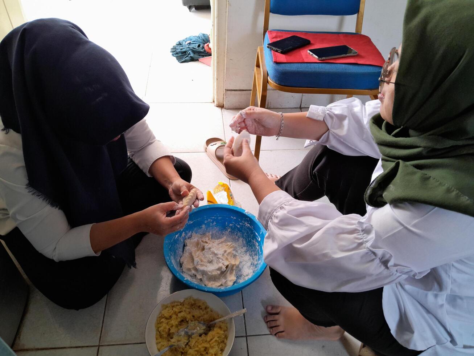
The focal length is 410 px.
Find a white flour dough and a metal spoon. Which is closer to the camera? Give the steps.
White flour dough: pixel (210, 260), depth ~ 119.1 cm
Metal spoon: pixel (205, 326), depth ~ 107.2 cm
Compare the depths: 107.2 < 119.1
Closer: metal spoon
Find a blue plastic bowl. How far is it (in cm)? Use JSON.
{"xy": [217, 224], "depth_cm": 130.2}
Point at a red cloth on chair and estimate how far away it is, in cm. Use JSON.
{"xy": [328, 41], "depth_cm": 152.2}
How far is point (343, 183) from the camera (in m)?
1.143
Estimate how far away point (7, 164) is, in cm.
87.2
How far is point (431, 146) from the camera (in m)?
0.789
